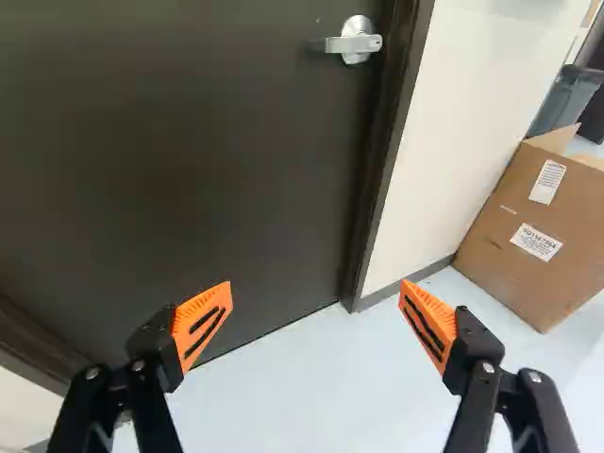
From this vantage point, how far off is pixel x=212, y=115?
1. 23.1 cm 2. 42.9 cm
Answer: 2. 42.9 cm
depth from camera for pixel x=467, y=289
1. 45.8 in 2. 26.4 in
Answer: 1. 45.8 in
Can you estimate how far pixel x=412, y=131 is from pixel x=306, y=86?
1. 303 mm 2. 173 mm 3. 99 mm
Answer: 1. 303 mm
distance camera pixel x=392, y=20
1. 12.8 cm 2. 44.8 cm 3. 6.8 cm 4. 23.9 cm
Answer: 2. 44.8 cm
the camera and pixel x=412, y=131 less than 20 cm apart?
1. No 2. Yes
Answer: 1. No
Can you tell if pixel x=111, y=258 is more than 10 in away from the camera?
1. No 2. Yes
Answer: 2. Yes
